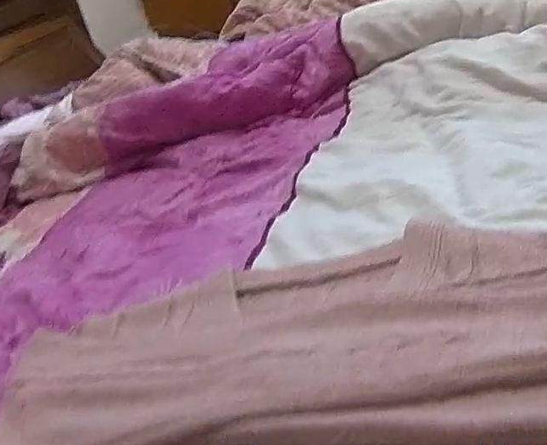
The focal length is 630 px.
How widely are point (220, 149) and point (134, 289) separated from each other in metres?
0.30

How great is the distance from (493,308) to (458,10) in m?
0.54

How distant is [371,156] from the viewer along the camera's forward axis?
0.64 metres

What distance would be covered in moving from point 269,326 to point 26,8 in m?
1.95

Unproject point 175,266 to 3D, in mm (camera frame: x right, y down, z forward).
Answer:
(-91, 39, 585)

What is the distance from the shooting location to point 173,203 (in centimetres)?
75.0

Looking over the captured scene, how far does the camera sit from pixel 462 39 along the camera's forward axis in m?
0.75

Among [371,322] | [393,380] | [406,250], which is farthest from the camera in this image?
[406,250]

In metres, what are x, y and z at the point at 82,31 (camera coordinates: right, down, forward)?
(-0.684, -0.680, 2.104)

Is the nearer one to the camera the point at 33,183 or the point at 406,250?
the point at 406,250

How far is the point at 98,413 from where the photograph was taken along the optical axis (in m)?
0.38

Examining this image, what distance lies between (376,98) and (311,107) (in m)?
0.11

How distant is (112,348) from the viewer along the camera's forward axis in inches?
18.19

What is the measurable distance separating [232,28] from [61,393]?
45.83 inches

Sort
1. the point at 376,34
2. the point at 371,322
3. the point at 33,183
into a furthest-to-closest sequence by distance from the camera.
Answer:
the point at 33,183 > the point at 376,34 > the point at 371,322

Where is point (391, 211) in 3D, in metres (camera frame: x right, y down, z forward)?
(0.096, -0.009, 0.512)

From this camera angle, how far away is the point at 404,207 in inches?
19.94

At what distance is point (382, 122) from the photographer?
0.71 metres

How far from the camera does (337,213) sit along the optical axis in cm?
55.0

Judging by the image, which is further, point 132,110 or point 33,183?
point 33,183

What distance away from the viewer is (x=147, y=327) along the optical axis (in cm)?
48.5

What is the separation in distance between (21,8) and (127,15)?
27.42 inches

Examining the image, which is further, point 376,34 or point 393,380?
point 376,34
